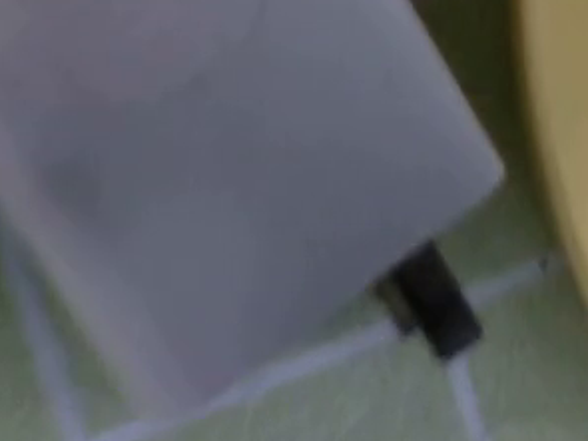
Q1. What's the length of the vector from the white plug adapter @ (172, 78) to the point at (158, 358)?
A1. 2.7 cm

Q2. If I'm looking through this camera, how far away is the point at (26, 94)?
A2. 11.2 cm

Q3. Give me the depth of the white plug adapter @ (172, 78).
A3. 11.4 cm

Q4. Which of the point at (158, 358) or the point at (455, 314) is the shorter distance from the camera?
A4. the point at (158, 358)

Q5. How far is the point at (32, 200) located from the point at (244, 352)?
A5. 2.4 cm

